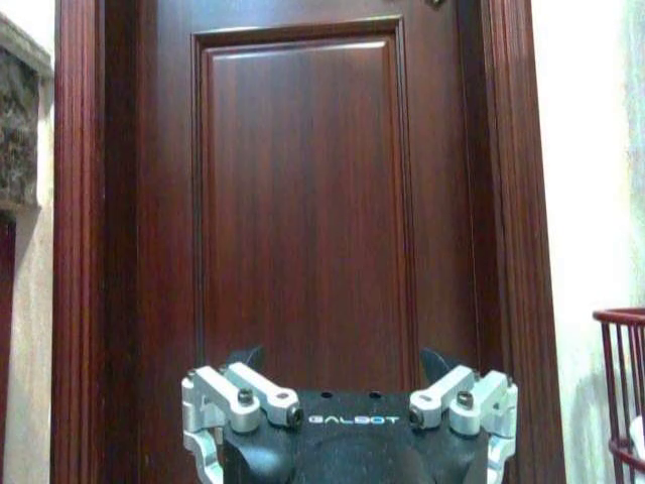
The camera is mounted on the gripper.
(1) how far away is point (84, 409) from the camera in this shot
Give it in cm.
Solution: 53.1
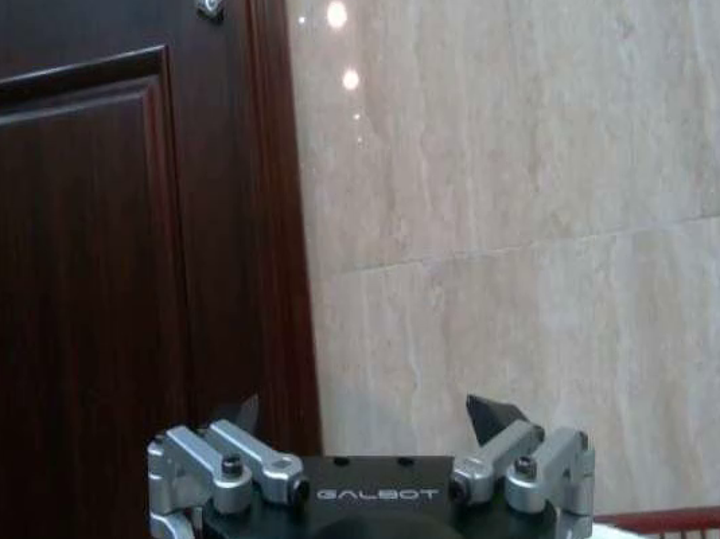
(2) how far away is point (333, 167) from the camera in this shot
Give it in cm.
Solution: 48.6
